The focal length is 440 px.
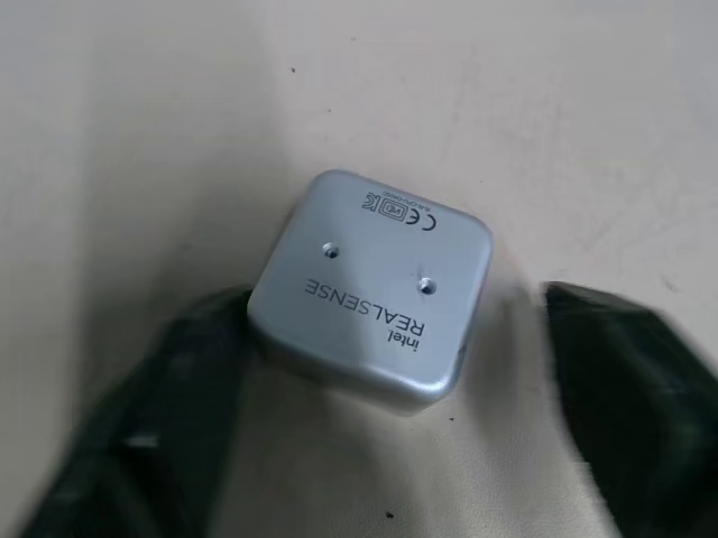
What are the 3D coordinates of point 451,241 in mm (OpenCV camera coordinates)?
(20, -5, 95)

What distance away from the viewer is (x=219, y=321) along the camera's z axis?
0.258 ft

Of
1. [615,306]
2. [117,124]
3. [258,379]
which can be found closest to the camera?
[615,306]

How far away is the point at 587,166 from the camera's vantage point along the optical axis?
0.136 m

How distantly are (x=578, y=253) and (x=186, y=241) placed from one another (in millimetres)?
104

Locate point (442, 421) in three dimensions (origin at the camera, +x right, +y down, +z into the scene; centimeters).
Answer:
(1.9, 3.4, 9.6)

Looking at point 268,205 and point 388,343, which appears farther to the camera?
point 268,205

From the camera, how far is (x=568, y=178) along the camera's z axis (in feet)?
0.436

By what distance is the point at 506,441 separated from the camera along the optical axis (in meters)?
0.094

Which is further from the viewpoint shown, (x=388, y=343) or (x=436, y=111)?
(x=436, y=111)

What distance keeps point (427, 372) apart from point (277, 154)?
78mm

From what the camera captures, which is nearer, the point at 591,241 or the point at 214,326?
the point at 214,326

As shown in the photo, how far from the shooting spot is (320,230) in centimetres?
9.4

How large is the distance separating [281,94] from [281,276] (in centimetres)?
7.5

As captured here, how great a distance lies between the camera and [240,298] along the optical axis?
8.9 cm

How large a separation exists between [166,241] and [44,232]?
30 millimetres

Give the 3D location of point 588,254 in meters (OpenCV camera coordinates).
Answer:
(0.063, -0.003, 0.120)

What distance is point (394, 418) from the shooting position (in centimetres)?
9.6

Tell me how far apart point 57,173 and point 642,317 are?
0.457ft

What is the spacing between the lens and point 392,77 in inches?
5.75

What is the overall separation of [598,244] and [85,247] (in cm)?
13.5

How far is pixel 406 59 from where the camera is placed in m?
0.151

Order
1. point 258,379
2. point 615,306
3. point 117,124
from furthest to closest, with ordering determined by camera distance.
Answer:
point 117,124 → point 258,379 → point 615,306
